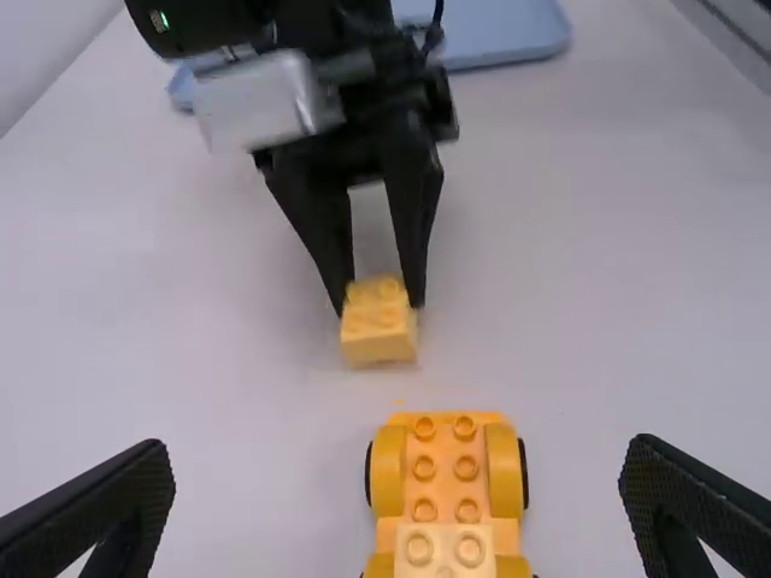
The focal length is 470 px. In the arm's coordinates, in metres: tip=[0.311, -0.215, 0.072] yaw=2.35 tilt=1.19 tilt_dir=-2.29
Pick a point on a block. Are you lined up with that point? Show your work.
Block: pixel (378, 325)
Going straight down, the gripper lands at: (442, 548)
Gap right in the picture ≈ -0.023 m
Gap up in the picture ≈ 0.095 m
Picture right, in the arm's axes = (cos(yaw), sin(yaw)) = (cos(2.35), sin(2.35)) = (-0.703, 0.711)
Picture up, in the arm's axes = (-sin(yaw), cos(yaw)) = (-0.711, -0.703)
Move = gap right × picture right + gap up × picture up = -0.023 × (-0.703, 0.711) + 0.095 × (-0.711, -0.703) = (-0.051, -0.083) m
Target = tip + move = (0.311, -0.215) + (-0.051, -0.083) = (0.260, -0.298) m
Distance to move = √((-0.051)² + (-0.083)²) = 0.097 m
Lined up (within 0.02 m)? 0.097 ≥ 0.02, so no
